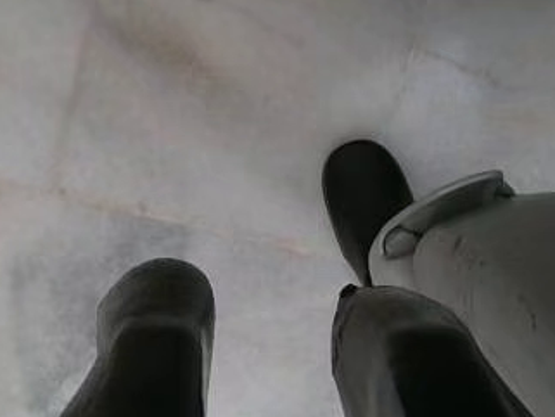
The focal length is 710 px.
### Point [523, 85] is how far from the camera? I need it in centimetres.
62.6 centimetres

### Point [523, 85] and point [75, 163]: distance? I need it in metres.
0.408 metres

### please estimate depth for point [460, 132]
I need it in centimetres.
63.4 centimetres

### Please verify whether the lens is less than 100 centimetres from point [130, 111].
yes

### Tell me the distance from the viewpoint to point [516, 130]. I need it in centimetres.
63.1 centimetres

